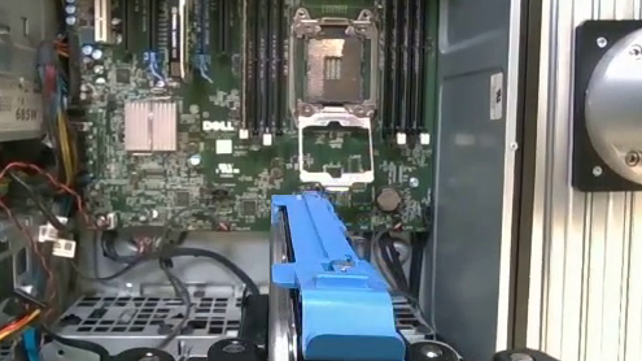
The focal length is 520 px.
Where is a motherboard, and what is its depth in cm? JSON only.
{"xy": [252, 35], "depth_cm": 45.2}
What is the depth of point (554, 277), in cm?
50.4
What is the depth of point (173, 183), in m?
0.464
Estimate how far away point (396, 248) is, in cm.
48.9
